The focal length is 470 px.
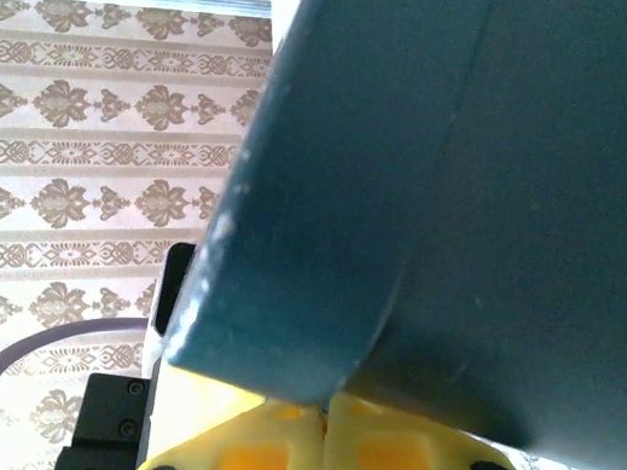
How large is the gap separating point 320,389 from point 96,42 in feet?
2.463

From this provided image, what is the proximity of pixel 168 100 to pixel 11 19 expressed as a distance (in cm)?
23.7

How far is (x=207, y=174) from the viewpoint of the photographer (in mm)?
698

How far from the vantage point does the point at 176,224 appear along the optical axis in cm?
68.1

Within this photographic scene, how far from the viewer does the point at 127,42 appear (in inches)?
27.10

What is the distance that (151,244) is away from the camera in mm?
670

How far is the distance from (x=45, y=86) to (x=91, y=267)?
0.263 metres

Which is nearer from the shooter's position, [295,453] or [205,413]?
[295,453]

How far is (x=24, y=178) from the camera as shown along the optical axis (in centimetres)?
63.8

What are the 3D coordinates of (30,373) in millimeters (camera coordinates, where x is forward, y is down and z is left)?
(617, 182, 371)

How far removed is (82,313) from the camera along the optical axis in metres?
0.639

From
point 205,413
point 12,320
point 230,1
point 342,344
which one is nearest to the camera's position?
point 342,344

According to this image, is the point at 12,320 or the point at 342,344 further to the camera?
the point at 12,320

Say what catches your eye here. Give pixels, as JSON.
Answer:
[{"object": "printed box", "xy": [494, 180]}]

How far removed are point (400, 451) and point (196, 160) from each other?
668 millimetres

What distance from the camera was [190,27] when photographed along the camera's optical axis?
0.713 m

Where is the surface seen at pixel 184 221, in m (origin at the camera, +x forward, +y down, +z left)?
(0.684, -0.019, 0.187)

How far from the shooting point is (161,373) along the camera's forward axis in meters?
0.124
